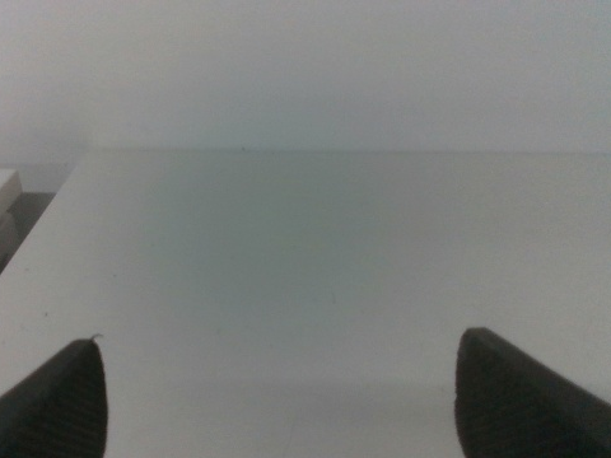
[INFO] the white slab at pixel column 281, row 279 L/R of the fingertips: right
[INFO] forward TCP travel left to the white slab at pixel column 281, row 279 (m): 0.286
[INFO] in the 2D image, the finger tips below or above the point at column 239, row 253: below
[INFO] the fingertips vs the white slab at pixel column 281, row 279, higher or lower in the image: lower
